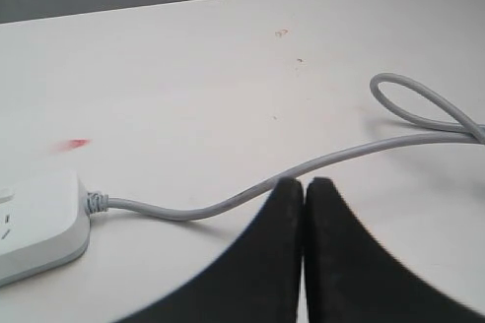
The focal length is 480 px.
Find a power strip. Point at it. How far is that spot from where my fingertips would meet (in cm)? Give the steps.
Where the fingertips would meet: pixel (303, 236), depth ~ 12.0 cm
Power strip: pixel (36, 226), depth ~ 31.6 cm
Ahead = object depth - fingertip depth = 31.6 - 12.0 = 19.6 cm
Right of the fingertips ~ -16.9 cm
Down from the fingertips ~ 4.7 cm
Distance = sqrt(ahead**2 + right**2 + down**2) = sqrt(19.6**2 + (-16.9)**2 + 4.7**2) = 26.3 cm
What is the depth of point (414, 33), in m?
0.54
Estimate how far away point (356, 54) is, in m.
0.52
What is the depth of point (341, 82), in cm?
47.8
